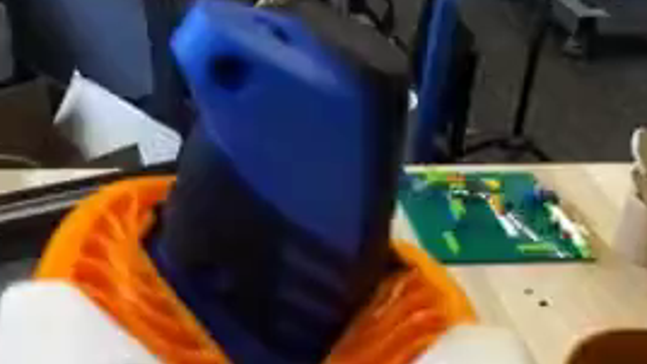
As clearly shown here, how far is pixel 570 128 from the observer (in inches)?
119.89

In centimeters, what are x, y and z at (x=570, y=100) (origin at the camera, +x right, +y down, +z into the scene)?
(88.5, -29.8, 324.4)

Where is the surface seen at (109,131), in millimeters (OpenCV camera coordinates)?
(-265, -63, 1074)

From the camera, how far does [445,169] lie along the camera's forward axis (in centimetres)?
94.7

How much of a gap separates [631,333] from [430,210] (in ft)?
1.014

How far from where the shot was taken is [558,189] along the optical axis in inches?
37.12

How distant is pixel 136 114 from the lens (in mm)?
1045

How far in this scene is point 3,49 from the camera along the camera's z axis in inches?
64.85

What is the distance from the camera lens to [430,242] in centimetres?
82.6

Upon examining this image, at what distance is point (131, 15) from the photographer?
1.238m

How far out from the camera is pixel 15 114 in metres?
1.101

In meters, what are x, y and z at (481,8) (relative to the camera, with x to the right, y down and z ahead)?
(0.700, -0.780, 3.985)

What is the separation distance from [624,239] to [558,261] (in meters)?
0.072

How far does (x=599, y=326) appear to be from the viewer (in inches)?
29.55
